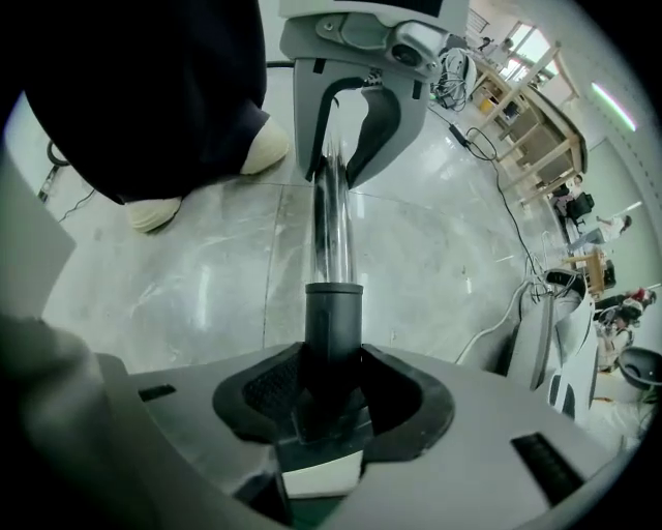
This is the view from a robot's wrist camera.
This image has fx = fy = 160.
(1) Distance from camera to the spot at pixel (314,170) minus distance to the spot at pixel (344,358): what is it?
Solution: 2.7 cm
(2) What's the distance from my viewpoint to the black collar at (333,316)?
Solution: 10.2 cm
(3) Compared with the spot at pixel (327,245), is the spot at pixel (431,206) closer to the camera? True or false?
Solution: false
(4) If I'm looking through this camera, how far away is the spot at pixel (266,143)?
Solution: 20.0 cm
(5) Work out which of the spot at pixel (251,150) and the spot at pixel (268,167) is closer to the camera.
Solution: the spot at pixel (251,150)
